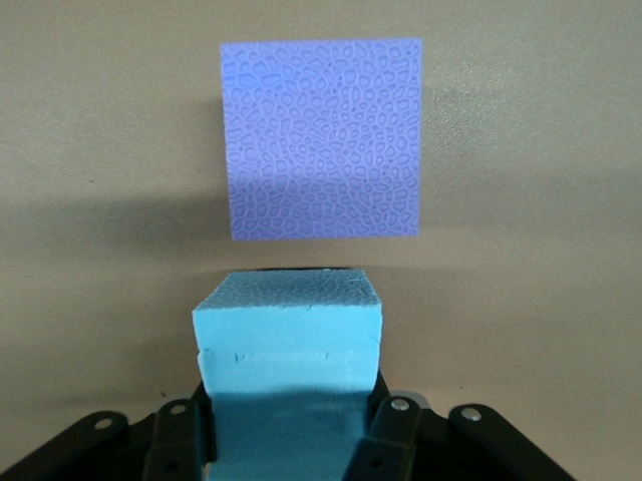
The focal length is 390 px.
Prompt: To get to the blue block at (288, 340), what vertical direction in the photo does the purple block at (322, 112) need to move in?
Response: down

Prompt: In the robot's view, is the purple block at (322, 112) narrower than 9 centimetres?
Response: yep

